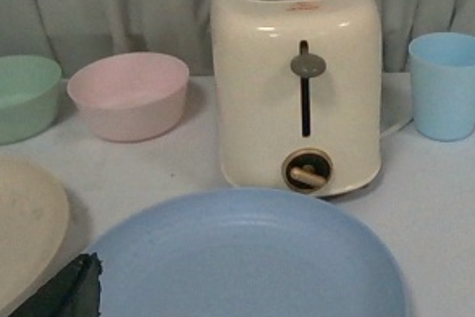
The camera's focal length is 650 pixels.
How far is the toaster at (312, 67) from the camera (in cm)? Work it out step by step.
True size ≈ 12.7 cm
Opposite edges: (214, 67), (380, 67)
Size in pixels = 380 − 214 = 166 px
Distance from the camera = focal length × true size / size in pixels = 650 × 12.7 / 166 = 49.7 cm
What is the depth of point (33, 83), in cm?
68.1
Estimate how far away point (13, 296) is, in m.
0.419
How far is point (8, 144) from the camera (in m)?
0.623
